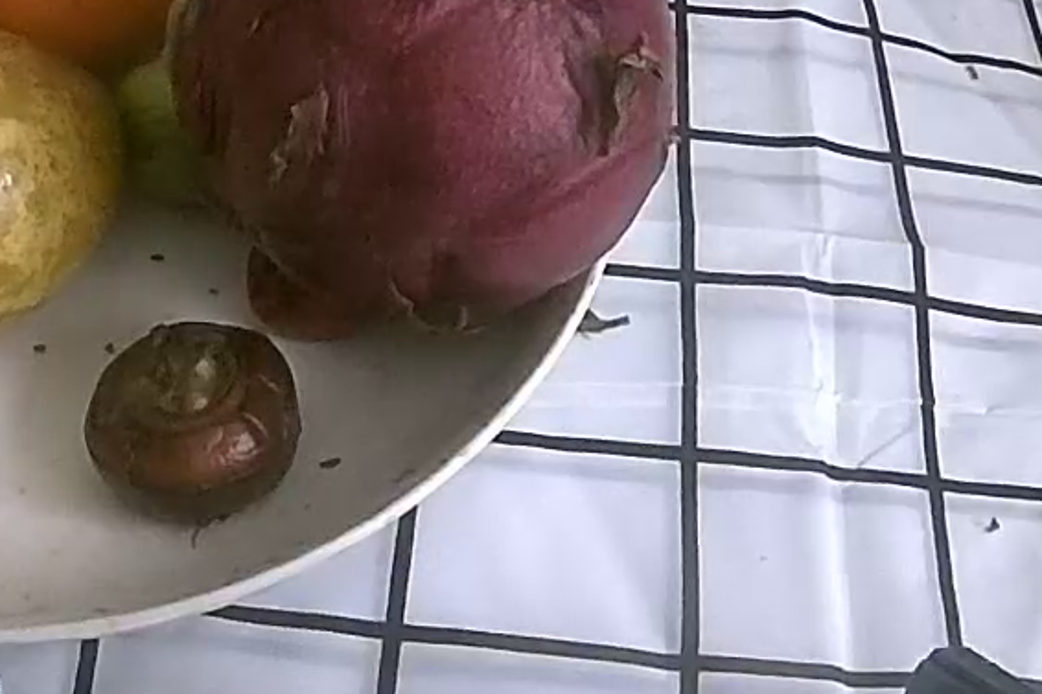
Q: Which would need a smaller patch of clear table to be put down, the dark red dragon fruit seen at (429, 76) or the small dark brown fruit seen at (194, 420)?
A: the small dark brown fruit
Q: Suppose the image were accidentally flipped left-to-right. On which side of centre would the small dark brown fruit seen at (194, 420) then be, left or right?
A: right
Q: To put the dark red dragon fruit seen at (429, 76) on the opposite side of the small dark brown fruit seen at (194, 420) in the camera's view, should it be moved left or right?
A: left
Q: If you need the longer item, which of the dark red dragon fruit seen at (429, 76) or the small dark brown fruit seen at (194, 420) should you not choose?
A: the small dark brown fruit
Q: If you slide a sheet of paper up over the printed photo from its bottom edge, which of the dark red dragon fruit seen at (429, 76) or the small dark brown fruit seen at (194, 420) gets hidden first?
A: the small dark brown fruit
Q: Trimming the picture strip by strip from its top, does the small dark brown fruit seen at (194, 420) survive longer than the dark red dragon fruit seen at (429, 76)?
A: yes
